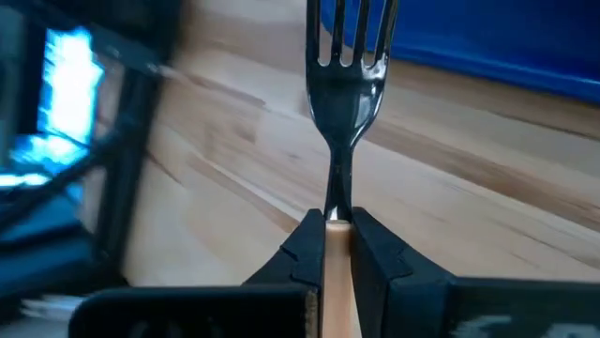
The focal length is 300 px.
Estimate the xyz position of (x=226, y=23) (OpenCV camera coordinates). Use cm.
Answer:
(-8.6, -15.7, 32.6)

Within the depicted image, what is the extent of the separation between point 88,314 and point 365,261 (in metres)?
0.062

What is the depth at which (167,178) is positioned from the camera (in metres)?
0.392

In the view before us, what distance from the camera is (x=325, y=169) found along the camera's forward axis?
256 millimetres

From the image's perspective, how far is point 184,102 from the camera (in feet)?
1.211

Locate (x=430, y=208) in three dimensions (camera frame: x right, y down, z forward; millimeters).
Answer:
(86, 27, 209)

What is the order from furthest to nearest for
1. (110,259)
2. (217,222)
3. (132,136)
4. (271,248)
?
(110,259), (132,136), (217,222), (271,248)

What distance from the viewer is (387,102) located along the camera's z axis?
8.88 inches

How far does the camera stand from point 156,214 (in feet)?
1.343

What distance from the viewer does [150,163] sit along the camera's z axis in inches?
16.35

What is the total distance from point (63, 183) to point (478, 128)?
0.441 metres

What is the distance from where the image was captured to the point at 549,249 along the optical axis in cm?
17.2

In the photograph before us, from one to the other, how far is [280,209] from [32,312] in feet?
1.175

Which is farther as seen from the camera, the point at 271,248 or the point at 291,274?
the point at 271,248

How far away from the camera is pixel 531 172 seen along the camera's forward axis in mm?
177

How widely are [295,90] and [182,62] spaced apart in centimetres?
18.2

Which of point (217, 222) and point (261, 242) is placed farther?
point (217, 222)

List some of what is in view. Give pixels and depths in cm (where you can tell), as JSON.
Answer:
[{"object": "wooden handle", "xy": [337, 236], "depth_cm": 9.3}, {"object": "fork", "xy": [345, 94], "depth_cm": 9.3}, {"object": "tines", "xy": [360, 34]}]
